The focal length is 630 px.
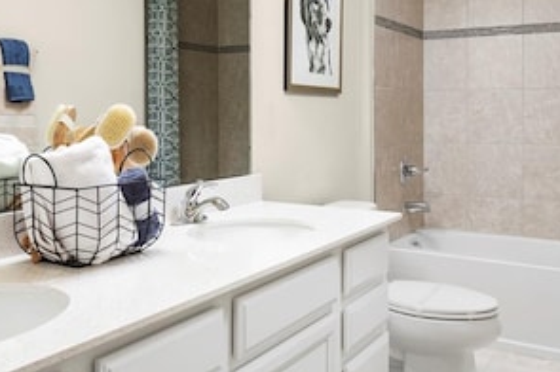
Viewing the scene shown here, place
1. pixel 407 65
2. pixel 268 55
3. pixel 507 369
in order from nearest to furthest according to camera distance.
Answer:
pixel 268 55 → pixel 507 369 → pixel 407 65

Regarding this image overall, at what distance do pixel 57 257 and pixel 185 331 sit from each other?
0.37 m

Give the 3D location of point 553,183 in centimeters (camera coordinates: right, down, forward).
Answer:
(155, -2, 360)

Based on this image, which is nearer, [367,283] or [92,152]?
[92,152]

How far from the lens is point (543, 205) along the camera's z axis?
3.64m

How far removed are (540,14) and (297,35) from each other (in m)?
1.73

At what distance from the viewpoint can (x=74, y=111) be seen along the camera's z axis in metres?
1.64

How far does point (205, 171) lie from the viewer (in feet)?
7.10

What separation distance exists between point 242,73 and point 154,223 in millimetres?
926

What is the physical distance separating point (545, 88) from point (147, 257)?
2.85m

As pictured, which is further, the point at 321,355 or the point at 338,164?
the point at 338,164

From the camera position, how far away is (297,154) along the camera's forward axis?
2693 millimetres

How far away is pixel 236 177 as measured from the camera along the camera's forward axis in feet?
7.55

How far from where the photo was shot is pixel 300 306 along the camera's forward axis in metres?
1.61

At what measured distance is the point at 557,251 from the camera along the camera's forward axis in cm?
360

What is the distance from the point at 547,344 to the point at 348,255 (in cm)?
172

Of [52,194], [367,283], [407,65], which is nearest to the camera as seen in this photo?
[52,194]

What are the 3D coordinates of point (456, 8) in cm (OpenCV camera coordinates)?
(107, -108, 378)

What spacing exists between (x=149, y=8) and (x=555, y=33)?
2.55 meters

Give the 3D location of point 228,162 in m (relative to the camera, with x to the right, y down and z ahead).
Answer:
(-0.18, -0.09, 2.27)

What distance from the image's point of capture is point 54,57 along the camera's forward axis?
159 cm

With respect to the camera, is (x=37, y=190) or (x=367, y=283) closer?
(x=37, y=190)

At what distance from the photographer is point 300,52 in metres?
2.63
